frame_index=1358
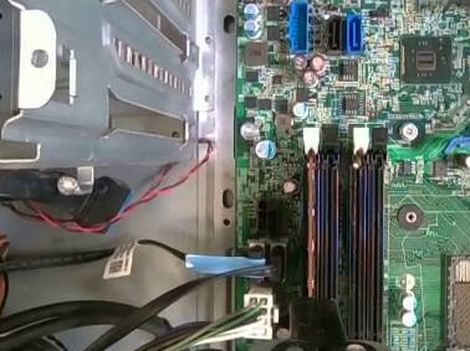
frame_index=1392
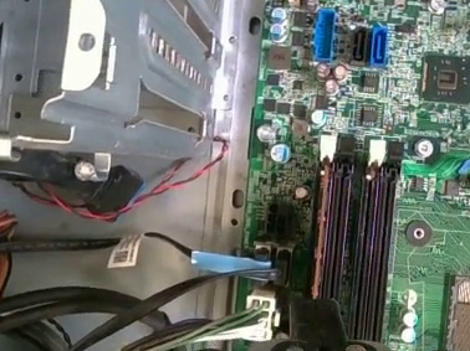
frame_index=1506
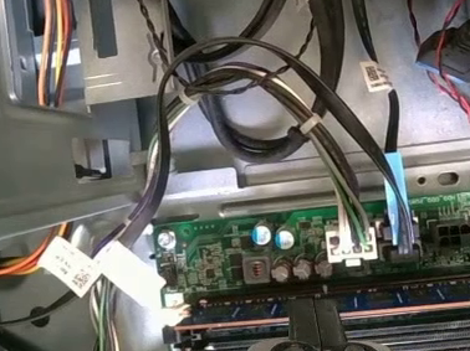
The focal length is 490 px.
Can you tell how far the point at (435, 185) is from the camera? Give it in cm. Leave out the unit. 20.7
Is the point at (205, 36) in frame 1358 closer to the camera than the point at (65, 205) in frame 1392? No.
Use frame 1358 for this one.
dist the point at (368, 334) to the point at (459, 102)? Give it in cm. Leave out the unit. 11.3
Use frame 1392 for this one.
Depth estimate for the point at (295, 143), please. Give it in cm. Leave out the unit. 22.6
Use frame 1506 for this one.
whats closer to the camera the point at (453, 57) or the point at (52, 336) point at (453, 57)
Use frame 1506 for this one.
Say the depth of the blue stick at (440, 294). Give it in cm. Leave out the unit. 18.3
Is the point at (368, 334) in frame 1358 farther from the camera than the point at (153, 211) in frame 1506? Yes.
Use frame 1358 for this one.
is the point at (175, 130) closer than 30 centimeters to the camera Yes.
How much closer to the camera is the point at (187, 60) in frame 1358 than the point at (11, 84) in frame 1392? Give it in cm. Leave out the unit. 4.1
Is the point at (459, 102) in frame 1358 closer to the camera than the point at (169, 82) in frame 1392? No.
